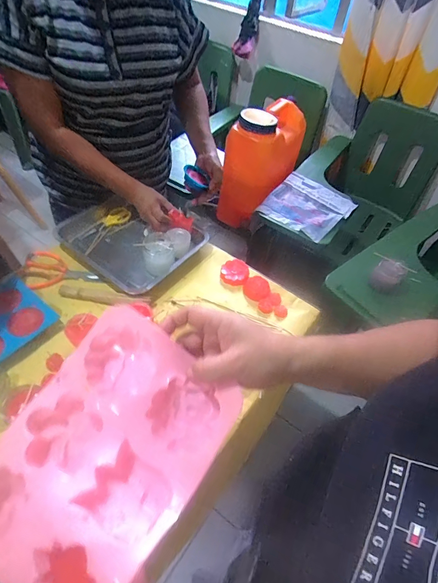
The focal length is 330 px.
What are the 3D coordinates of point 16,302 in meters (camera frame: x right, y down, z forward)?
(-0.406, 0.023, 0.680)

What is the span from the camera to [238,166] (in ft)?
3.735

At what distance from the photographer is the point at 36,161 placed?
0.876 meters

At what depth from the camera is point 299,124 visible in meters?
1.146

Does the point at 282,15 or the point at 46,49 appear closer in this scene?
the point at 46,49

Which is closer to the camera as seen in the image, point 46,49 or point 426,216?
point 46,49

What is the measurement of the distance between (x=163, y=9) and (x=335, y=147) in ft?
2.927

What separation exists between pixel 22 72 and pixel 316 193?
84.0cm

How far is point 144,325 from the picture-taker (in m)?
0.315

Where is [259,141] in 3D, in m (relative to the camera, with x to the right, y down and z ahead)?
(0.128, -0.470, 1.054)

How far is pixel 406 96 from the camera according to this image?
116.7cm

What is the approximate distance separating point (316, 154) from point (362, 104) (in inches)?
10.15

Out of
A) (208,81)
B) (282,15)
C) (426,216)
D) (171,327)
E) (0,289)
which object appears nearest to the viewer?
(171,327)

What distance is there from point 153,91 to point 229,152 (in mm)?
388

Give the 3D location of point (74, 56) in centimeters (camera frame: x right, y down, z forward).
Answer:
(-26.2, -42.7, 62.3)

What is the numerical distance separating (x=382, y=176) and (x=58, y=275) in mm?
1326

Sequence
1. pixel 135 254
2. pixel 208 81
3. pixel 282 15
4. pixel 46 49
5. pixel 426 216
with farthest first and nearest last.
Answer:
pixel 208 81 > pixel 282 15 > pixel 426 216 > pixel 135 254 > pixel 46 49

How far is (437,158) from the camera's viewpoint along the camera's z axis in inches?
51.53

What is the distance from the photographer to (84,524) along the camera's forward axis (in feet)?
0.865

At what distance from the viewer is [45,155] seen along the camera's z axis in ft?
2.810

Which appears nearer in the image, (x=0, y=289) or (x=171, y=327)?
(x=171, y=327)

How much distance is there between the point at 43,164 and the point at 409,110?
1.224 metres

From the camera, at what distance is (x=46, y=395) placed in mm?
321
